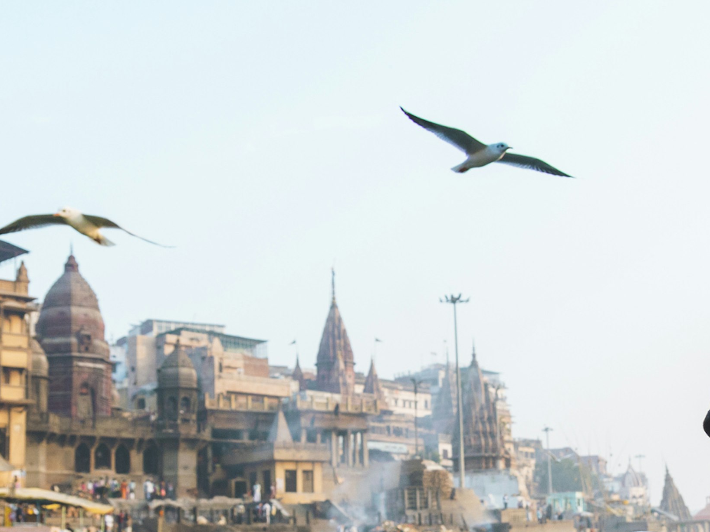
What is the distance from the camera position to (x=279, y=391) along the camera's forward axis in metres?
76.9

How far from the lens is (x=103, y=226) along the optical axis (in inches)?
340

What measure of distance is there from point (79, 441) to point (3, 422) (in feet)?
30.1

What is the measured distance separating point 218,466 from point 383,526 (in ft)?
34.0

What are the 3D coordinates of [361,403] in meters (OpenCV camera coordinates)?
(0.57, 10.57, 79.71)

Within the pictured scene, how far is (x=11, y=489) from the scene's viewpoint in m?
37.1

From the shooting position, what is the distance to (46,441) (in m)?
51.8

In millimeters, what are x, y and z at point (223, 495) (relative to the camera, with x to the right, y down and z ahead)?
(-7250, 12840, 58608)

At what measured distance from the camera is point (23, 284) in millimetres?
47825

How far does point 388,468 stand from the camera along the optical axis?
66.4m

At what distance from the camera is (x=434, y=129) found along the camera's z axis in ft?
19.2

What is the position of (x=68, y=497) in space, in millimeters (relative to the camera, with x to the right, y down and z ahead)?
(-9645, 7946, 36335)

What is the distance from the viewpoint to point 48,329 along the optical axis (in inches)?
2455

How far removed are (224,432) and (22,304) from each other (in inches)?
692

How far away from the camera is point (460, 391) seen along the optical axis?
215 feet
